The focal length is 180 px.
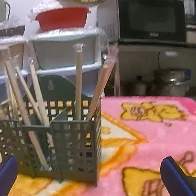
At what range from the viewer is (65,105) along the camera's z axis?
0.303 m

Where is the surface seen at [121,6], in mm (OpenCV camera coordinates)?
(125, -463, 806)

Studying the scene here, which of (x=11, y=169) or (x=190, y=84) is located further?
(x=190, y=84)

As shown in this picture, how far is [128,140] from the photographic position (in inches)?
15.06

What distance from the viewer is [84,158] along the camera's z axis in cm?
24.5

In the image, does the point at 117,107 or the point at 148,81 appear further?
the point at 148,81

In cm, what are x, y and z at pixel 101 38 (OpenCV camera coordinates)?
(1.8, -30.0, 86.0)

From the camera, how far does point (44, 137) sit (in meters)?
0.253

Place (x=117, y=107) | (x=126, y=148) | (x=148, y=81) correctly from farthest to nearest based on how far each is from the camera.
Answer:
(x=148, y=81) → (x=117, y=107) → (x=126, y=148)

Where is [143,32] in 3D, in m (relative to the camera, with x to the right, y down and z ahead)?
(0.234, -0.336, 0.847)

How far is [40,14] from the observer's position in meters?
0.775

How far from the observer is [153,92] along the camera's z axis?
3.782 feet

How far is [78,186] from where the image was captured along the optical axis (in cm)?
24.9

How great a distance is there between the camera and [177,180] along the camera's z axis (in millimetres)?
85

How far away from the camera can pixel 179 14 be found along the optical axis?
0.826 metres

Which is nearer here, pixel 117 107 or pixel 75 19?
pixel 117 107

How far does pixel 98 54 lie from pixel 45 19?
32.6 cm

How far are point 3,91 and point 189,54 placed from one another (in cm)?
151.5

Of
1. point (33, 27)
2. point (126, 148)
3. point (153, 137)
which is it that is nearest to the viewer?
point (126, 148)

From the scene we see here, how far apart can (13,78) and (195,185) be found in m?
0.247

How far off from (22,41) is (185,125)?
2.448 feet

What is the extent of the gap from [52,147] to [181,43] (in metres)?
0.912

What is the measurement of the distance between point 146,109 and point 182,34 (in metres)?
0.574
